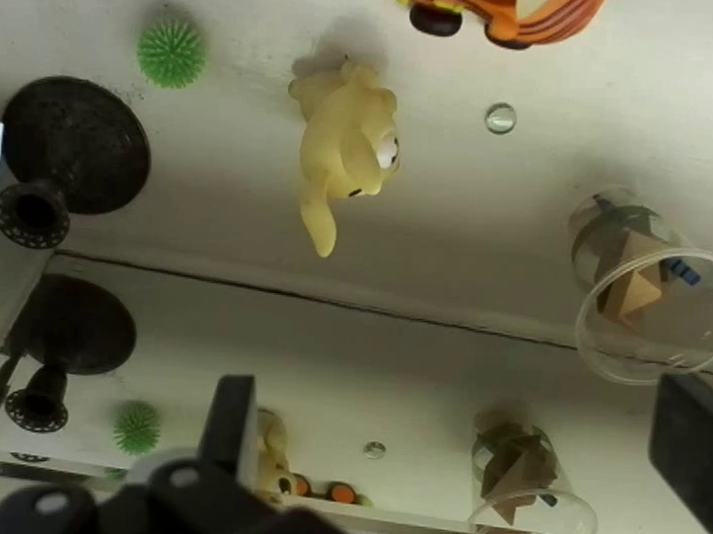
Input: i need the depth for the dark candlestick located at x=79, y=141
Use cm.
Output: 47 cm
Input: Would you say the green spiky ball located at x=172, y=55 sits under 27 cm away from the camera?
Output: no
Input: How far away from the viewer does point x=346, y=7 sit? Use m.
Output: 0.43 m
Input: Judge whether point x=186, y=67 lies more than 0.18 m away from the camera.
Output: yes
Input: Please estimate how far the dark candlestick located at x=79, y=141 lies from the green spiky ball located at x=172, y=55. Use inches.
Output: 4 in
